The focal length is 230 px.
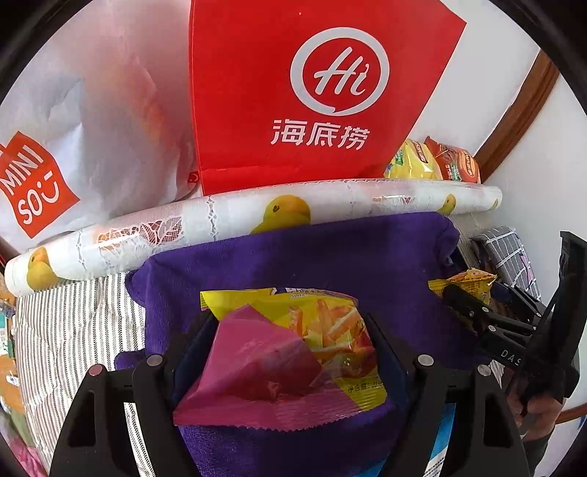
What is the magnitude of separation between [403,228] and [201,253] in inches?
8.29

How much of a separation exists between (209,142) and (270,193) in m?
0.069

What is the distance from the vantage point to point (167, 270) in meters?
0.151

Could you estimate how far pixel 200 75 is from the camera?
0.348 feet

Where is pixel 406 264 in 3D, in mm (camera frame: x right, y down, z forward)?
(134, 10, 233)

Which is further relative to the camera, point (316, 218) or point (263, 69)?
point (316, 218)

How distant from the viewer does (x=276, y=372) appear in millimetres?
77

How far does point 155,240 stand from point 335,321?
0.454 ft

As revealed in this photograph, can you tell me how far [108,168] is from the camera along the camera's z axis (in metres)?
0.118

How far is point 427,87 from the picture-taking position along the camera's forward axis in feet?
0.467

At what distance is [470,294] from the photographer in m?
0.148

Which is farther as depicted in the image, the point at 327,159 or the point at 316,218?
the point at 327,159

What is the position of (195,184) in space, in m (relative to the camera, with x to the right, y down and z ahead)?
(-0.105, -0.081, 0.231)

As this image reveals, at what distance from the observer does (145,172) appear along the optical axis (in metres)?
0.156

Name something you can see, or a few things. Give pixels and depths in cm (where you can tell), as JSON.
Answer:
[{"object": "white round logo", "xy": [297, 75], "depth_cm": 12.5}, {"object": "orange label", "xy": [38, 185]}, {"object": "folded purple plush towel", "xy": [312, 253], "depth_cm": 20.5}]

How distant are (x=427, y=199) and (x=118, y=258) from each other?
1.077ft

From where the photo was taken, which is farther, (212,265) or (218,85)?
(212,265)

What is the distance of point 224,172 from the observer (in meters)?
0.197
